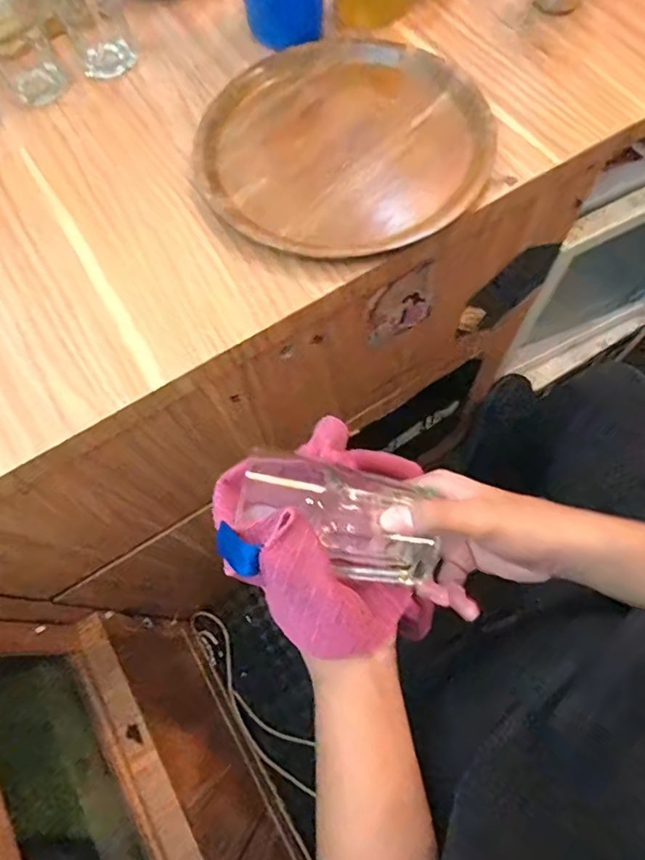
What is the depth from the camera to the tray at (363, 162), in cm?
53.6
